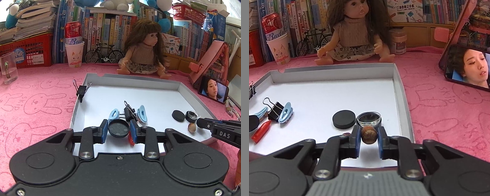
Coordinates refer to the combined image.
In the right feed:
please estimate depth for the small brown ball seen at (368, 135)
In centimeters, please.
12.5 cm.
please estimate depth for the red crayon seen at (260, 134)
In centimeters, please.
18.7 cm.
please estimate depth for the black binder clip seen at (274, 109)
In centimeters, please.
22.6 cm.
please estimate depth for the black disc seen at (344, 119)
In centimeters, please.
21.6 cm.
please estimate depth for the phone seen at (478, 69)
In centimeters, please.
26.4 cm.
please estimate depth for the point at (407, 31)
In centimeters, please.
45.7 cm.
